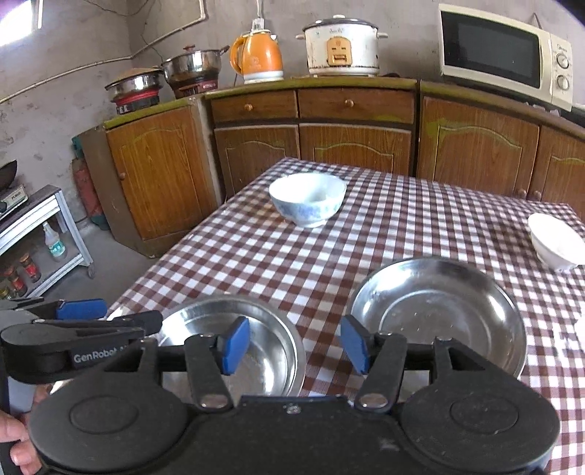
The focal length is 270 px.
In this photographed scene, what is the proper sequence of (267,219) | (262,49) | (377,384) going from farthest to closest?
(262,49), (267,219), (377,384)

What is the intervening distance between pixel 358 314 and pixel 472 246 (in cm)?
26.3

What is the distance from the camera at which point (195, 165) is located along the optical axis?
1.026 meters

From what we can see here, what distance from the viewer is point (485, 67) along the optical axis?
493mm

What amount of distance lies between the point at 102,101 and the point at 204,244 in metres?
1.914

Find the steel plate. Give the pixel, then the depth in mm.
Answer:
[435, 311], 293 mm

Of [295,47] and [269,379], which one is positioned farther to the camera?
[295,47]

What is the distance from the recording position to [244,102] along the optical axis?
853 millimetres

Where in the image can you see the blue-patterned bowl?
(308, 199)

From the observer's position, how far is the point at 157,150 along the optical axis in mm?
932

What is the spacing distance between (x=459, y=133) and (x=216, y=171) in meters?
0.941

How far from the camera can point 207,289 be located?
1.171 ft

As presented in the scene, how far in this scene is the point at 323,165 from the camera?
71.5 cm

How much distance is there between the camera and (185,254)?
0.413m

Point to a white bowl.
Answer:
(556,241)

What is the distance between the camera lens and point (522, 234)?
39.8cm

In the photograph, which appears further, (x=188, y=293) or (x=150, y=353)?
(x=188, y=293)

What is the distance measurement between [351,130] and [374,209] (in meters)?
0.402

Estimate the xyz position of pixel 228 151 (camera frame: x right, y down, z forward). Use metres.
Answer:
(-0.259, -0.416, 1.003)

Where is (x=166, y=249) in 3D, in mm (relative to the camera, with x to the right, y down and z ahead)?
(-610, -32, 1197)
